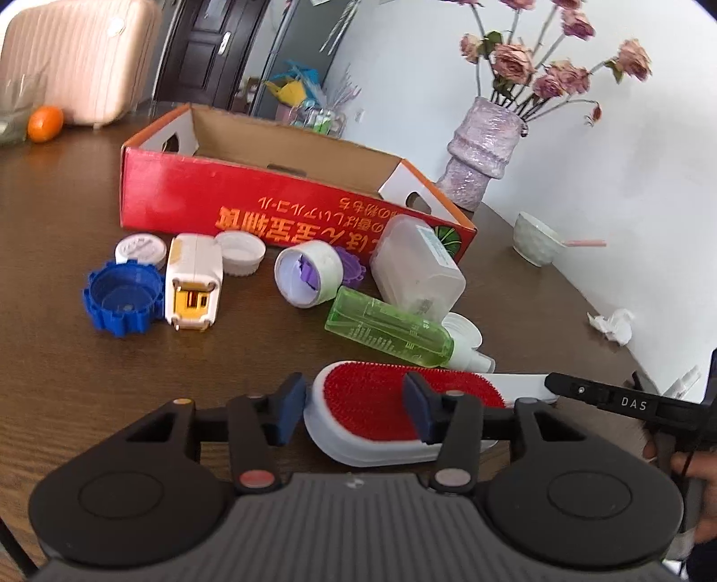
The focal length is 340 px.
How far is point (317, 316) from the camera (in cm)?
23.6
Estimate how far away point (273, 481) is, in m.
0.058
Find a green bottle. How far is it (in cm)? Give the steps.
Pixel: (359, 318)
Edges: (404, 359), (420, 317)
Size in the image = sqrt((420 - 404)^2 + (359 - 317)^2) = 45 px
Real size ≈ 3.0 cm
Depth = focal length * real size / size in the image = 340 * 3.0 / 45 = 22.7 cm
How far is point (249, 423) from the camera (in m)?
0.082
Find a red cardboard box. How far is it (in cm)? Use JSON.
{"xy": [205, 170], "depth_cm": 21.2}
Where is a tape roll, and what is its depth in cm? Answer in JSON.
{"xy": [317, 253], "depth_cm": 21.8}
